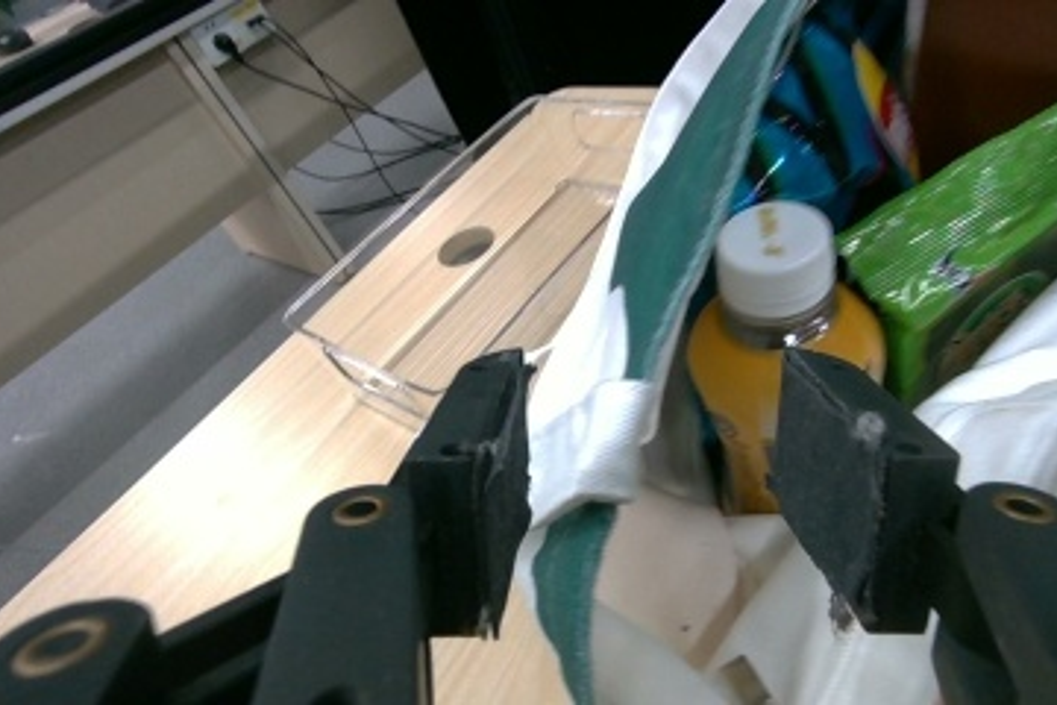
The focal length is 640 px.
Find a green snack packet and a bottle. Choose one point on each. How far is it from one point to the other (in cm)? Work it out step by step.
Green snack packet: pixel (955, 254), depth ≈ 19.6 cm
Bottle: pixel (779, 306), depth ≈ 17.1 cm
Gap across the image ≈ 6.4 cm
Depth gap = 19.6 - 17.1 = 2.5 cm
Straight-line distance = √(gap across the image² + depth gap²) = √(6.4² + 2.5²) = 6.9 cm
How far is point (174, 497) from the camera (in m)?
0.417
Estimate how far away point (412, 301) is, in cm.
49.3
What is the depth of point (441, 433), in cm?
7.8
